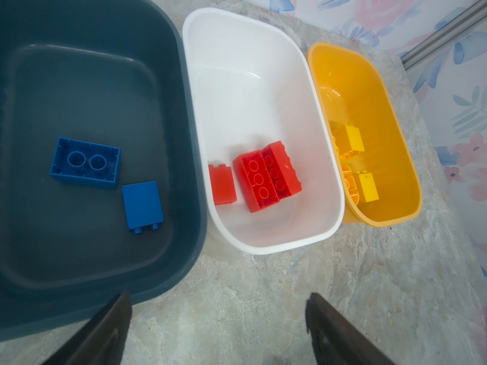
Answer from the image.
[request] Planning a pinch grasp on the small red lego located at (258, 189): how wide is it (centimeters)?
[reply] 3.8 cm
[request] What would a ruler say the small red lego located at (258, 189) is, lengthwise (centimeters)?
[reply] 6.4 cm
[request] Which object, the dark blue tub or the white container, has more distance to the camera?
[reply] the white container
